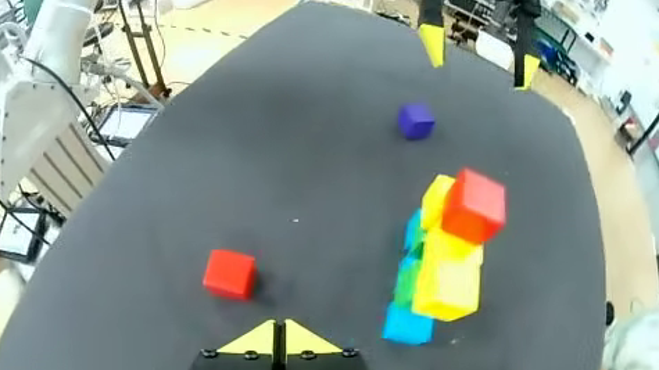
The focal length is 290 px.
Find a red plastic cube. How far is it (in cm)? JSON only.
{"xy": [230, 272], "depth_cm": 20.5}
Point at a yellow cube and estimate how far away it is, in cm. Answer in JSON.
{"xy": [434, 198], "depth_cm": 18.1}
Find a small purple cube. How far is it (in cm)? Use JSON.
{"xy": [415, 117], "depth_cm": 29.8}
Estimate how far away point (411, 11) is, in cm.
216.8
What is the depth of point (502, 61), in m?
1.538
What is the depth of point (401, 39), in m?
0.444
